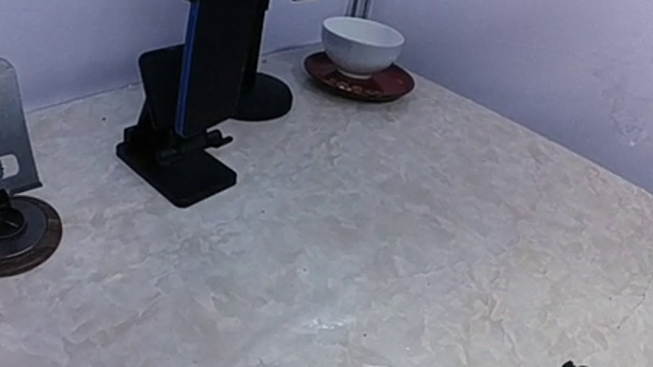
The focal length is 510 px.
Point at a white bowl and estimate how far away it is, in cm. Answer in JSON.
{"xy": [360, 45], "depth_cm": 66.8}
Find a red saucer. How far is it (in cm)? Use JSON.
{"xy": [389, 84], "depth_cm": 70.8}
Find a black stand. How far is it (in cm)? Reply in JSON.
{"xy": [175, 163], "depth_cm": 46.5}
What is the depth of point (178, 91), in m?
0.380
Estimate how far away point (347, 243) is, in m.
0.426
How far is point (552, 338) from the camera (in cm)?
36.0
